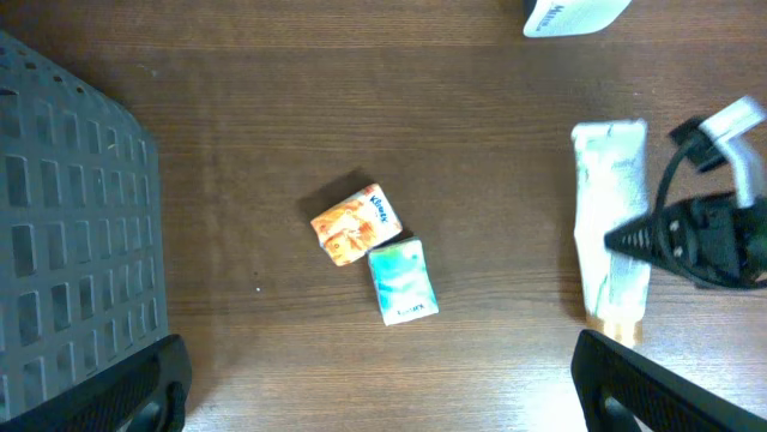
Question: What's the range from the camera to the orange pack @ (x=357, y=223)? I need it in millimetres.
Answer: 373 millimetres

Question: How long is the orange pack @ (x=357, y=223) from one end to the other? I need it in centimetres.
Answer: 7.5 centimetres

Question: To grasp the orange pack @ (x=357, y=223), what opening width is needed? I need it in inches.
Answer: 2.1 inches

